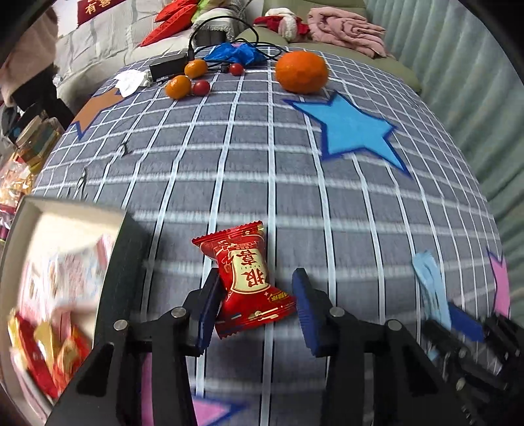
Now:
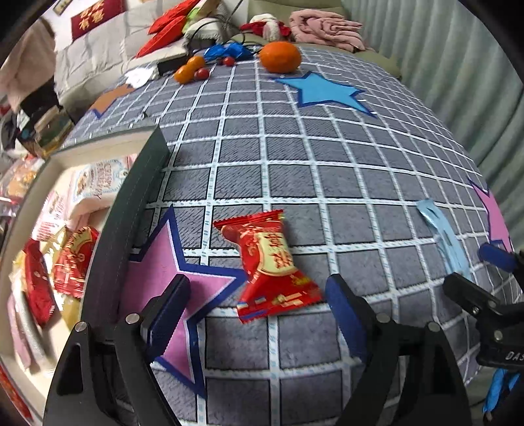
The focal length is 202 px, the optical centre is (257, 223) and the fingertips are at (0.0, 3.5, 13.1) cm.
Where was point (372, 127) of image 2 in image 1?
[408, 198]
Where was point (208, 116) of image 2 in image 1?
[201, 169]
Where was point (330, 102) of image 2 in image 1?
[362, 152]
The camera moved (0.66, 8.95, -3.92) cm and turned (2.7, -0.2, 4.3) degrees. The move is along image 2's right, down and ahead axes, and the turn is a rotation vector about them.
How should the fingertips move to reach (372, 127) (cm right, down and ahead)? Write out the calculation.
Same point in image 1: (408, 198)
Lens distortion: too large to triangulate
Depth by eye ≈ 20.2 cm
Right of the camera ≈ 14.4 cm
Down from the camera ≈ -12.0 cm
Offset = (right, down, depth) - fingertips = (14.4, -12.0, 20.2) - (0.0, 3.5, 13.1) = (14.4, -15.5, 7.1) cm
Between the fingers? no
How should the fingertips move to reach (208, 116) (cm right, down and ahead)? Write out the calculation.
Same point in image 1: (201, 169)
Lens distortion: too large to triangulate
Depth by eye ≈ 20.3 cm
Right of the camera ≈ -5.7 cm
Down from the camera ≈ -12.3 cm
Offset = (right, down, depth) - fingertips = (-5.7, -12.3, 20.3) - (0.0, 3.5, 13.1) = (-5.7, -15.8, 7.2) cm
Between the fingers? no
